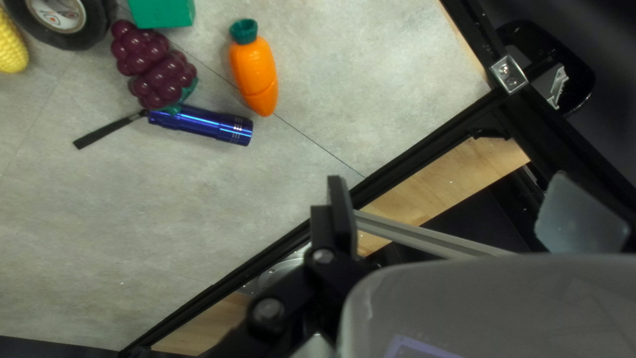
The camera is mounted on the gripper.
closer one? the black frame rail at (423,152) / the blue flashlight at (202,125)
The blue flashlight
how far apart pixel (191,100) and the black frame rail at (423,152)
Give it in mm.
About 243 millimeters
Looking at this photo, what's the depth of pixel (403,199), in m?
About 0.47 meters
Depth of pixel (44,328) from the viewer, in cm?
About 58 centimeters
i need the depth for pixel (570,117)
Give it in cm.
About 39 centimeters
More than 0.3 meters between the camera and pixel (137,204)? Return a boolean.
True
